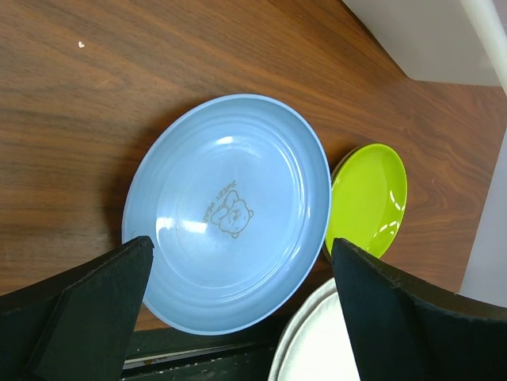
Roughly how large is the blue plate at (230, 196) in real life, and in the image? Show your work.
Actual span: about 19.1 cm
Opposite edges: (171, 325), (282, 103)
Span in the image = sqrt((282 - 171)^2 + (325 - 103)^2) = 248 px
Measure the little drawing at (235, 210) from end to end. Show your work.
Actual span: about 3.2 cm
Opposite edges: (221, 230), (243, 200)
Span in the image = sqrt((243 - 221)^2 + (230 - 200)^2) = 37 px
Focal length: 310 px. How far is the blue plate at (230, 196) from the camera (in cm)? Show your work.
Distance = focal length * actual span / span in the image = 310 * 19.1 / 248 = 23.9 cm
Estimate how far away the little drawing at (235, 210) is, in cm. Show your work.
Distance = focal length * actual span / span in the image = 310 * 3.2 / 37 = 26.8 cm
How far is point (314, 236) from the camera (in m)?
0.311
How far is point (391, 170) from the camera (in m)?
0.386
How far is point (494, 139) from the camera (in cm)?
63.3
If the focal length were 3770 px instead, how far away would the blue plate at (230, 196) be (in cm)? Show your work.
Distance = focal length * actual span / span in the image = 3770 * 19.1 / 248 = 290.4 cm
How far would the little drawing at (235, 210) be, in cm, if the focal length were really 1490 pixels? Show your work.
Distance = focal length * actual span / span in the image = 1490 * 3.2 / 37 = 128.9 cm
